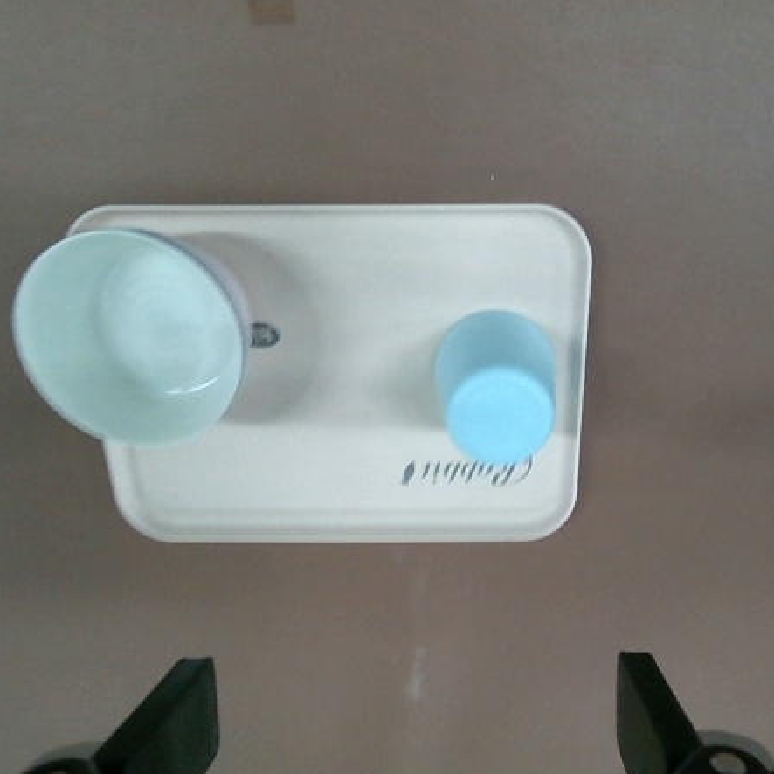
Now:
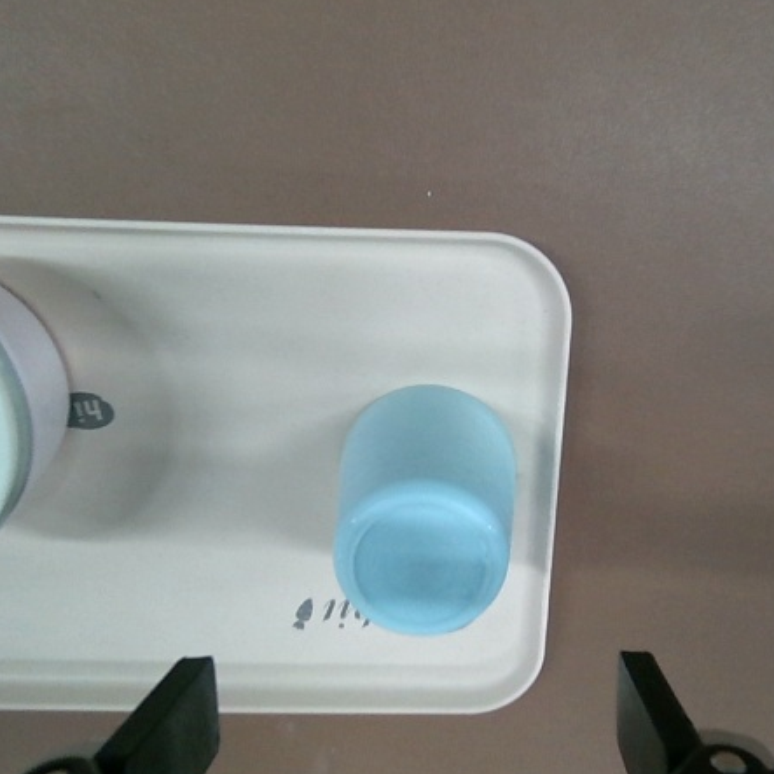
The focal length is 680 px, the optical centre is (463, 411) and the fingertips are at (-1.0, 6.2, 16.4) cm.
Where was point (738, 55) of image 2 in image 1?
[705, 72]
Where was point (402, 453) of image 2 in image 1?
[482, 351]
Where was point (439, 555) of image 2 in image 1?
[511, 411]
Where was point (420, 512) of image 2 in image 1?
[498, 386]
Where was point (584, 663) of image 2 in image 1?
[604, 505]
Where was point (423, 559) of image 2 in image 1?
[501, 414]
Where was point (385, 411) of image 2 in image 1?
[466, 327]
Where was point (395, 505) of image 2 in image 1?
[482, 383]
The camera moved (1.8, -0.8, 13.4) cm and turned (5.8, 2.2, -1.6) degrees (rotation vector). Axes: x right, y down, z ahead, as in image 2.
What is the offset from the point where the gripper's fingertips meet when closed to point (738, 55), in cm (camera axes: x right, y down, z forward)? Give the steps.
Same point in image 1: (705, 72)
Lens distortion: small
Corrected for the turn = (705, 72) rotated by (-5.8, -2.2, 1.6) degrees = (674, 164)
Parallax in y = 164 - 55 = 109 px
Pixels from centre = 164 - 411 = -247 px
Depth = (focal length * move down - pixels from centre * move ahead) / parallax = (680 * (-0.8) - (-247) * 13.4) / 109 = (-544 - (-3309.8)) / 109 = 2765.8 / 109 = 25.4 cm
Right of the camera ~ 10.4 cm
Down from the camera ~ -13.5 cm
Offset = (right, down, depth) - fingertips = (10.4, -13.5, 25.4) - (-1.0, 6.2, 16.4) = (11.4, -19.7, 9.0) cm
Between the fingers? no
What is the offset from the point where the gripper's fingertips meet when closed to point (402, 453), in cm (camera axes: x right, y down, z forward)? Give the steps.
Same point in image 1: (482, 351)
Lens distortion: small
Corrected for the turn = (482, 351) rotated by (-5.8, -2.2, 1.6) degrees = (457, 420)
Parallax in x = 457 - 402 = 55 px
Pixels from centre = 457 - 463 = -6 px
Depth = (focal length * move right - pixels from centre * move ahead) / parallax = (680 * 1.8 - (-6) * 13.4) / 55 = (1224 - (-80.4)) / 55 = 1304.4 / 55 = 23.7 cm
Right of the camera = (x - centre x) * depth / focal length = (402 - 463) * 23.7 / 680 = -2.1 cm
Down from the camera = (y - centre y) * depth / focal length = (453 - 411) * 23.7 / 680 = 1.5 cm
Offset = (right, down, depth) - fingertips = (-2.1, 1.5, 23.7) - (-1.0, 6.2, 16.4) = (-1.1, -4.7, 7.3) cm
Between the fingers? no
